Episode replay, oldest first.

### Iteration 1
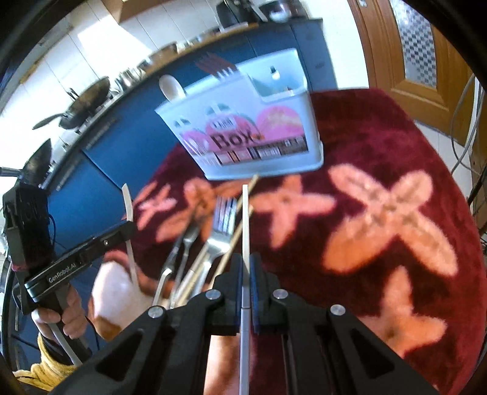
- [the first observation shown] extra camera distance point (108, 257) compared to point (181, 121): 6.9 centimetres
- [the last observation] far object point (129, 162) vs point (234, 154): point (129, 162)

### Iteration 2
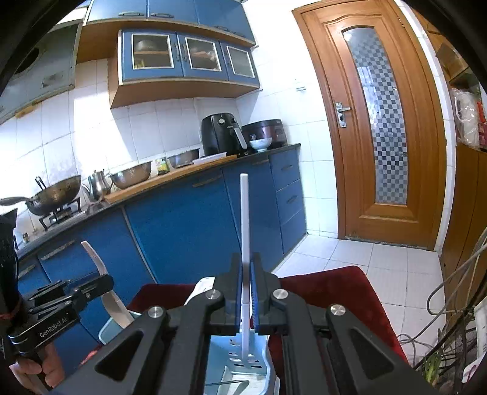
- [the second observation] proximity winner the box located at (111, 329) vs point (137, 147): the box located at (111, 329)

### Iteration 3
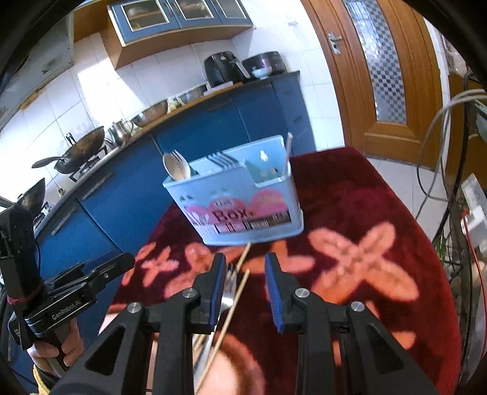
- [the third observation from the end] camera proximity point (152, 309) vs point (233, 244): point (152, 309)
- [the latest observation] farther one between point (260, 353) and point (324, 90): point (324, 90)
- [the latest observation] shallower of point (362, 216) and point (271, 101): point (362, 216)
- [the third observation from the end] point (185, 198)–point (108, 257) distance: 20.0 centimetres
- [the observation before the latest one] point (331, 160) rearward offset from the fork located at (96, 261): 107.2 centimetres
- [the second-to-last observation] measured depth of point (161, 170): 104.1 centimetres
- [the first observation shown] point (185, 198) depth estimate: 28.9 centimetres
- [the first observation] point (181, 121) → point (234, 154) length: 8.4 centimetres
